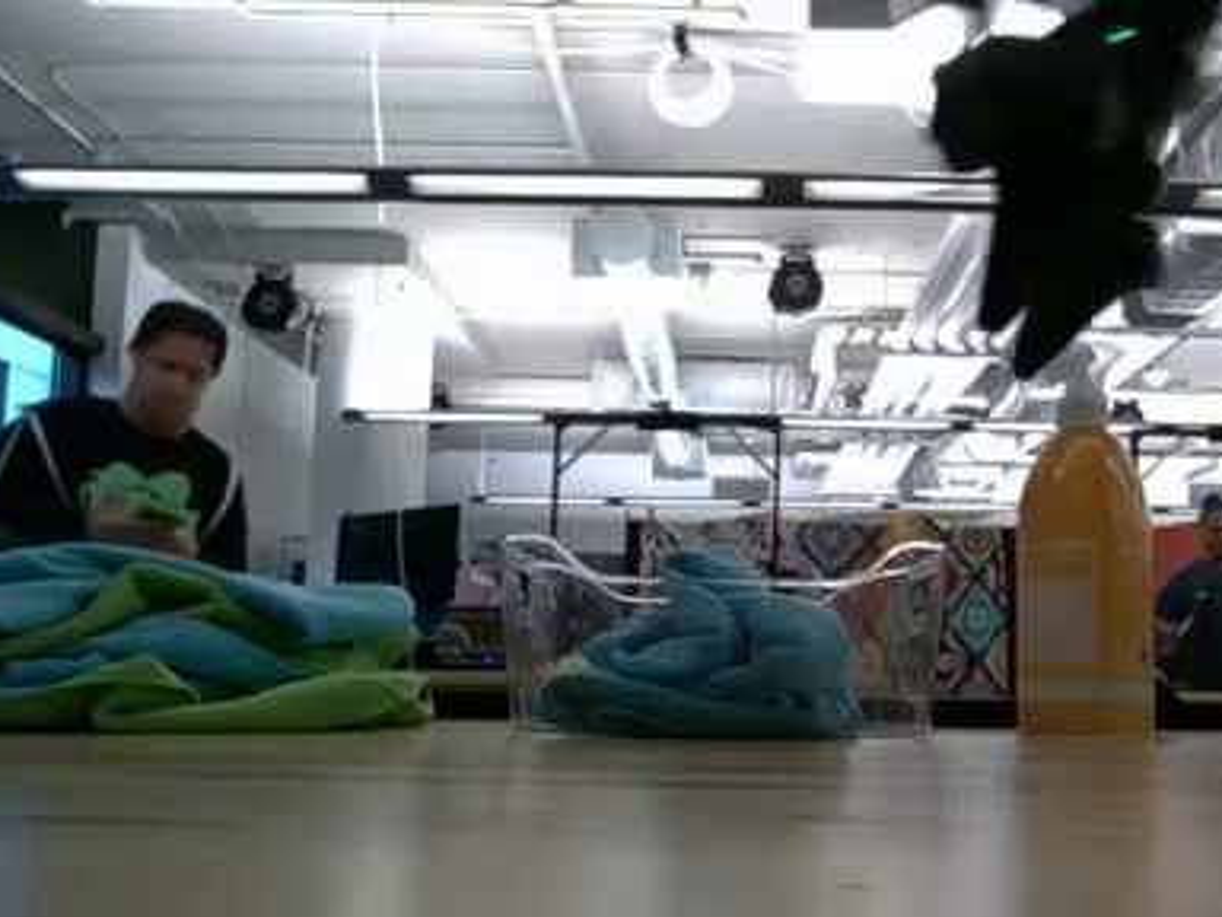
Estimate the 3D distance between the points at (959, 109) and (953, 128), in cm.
1.5
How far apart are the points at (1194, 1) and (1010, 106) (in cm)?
8.1
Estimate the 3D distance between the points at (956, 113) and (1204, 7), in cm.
10.6
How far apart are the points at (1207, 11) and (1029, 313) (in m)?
0.139
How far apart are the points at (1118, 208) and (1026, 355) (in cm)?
7.6
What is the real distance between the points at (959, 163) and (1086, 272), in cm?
8.6
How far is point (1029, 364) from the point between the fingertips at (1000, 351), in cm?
2.7
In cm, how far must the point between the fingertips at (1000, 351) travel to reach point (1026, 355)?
2.7
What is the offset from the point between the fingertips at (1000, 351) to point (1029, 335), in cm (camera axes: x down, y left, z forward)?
-1.2, -1.9, 2.2
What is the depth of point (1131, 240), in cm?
52.0
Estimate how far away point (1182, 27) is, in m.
0.427
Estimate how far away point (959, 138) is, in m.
0.491
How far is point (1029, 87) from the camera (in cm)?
38.1
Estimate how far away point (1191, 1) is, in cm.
43.1
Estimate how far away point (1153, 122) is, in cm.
42.7
